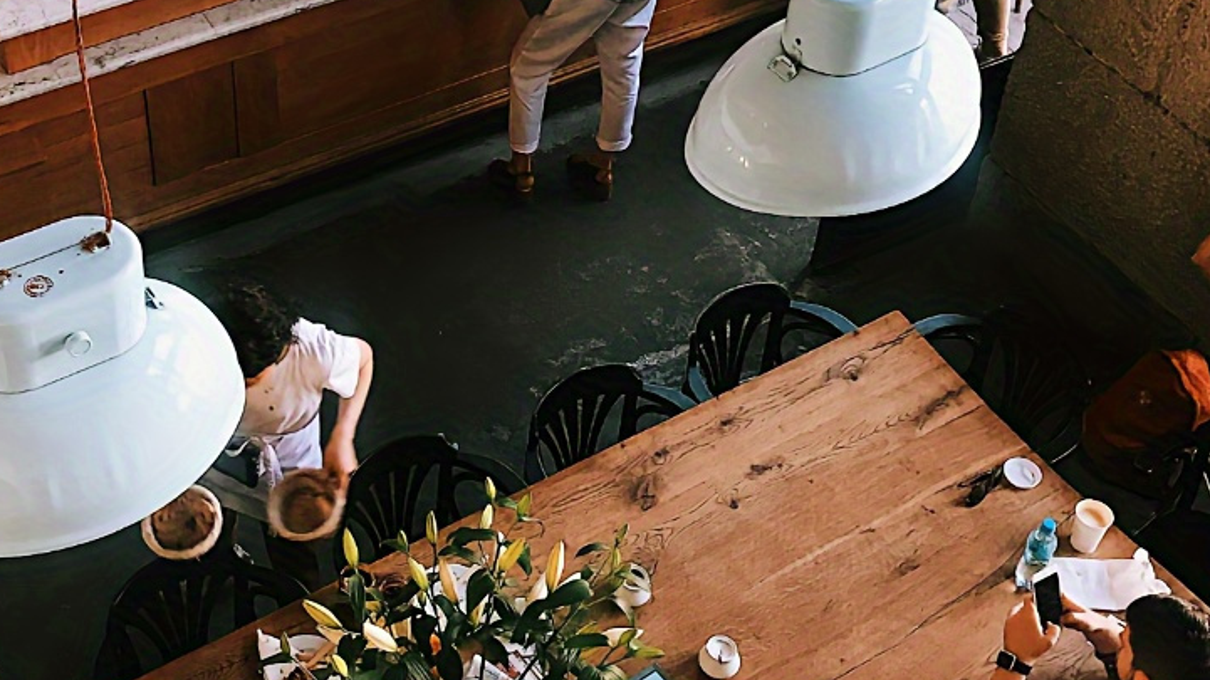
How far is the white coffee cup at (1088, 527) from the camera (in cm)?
361.1
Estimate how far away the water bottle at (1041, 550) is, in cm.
357.0
